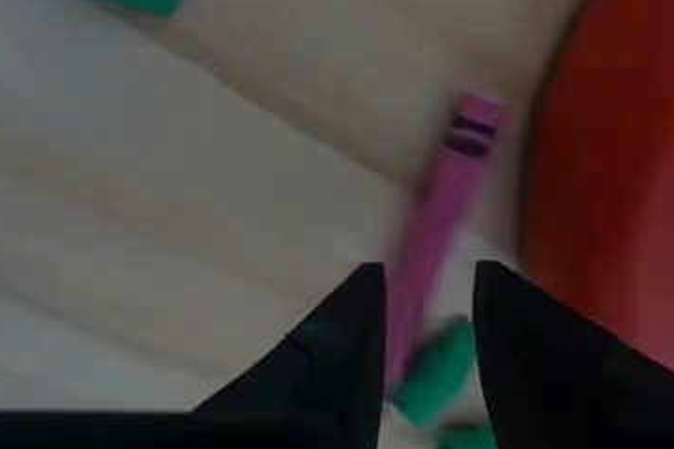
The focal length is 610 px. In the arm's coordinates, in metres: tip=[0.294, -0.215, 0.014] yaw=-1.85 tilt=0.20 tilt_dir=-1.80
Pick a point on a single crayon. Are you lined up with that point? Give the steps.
Single crayon: pixel (431, 223)
Spot straight below the gripper: (409, 251)
Offset right in the picture: about 0.004 m
Offset up in the picture: about 0.006 m
Picture right, in the arm's axes = (cos(yaw), sin(yaw)) = (cos(-1.85), sin(-1.85)) = (-0.276, -0.961)
Picture up, in the arm's axes = (-sin(yaw), cos(yaw)) = (0.961, -0.276)
Move = offset right * picture right + offset up * picture up = 0.004 * (-0.276, -0.961) + 0.006 * (0.961, -0.276) = (0.005, -0.005) m
Target = tip + move = (0.294, -0.215) + (0.005, -0.005) = (0.299, -0.220) m
Length of the move = sqrt(0.005^2 + (-0.005)^2) = 0.007 m
Lined up (within 0.02 m)? 0.007 < 0.02, so yes
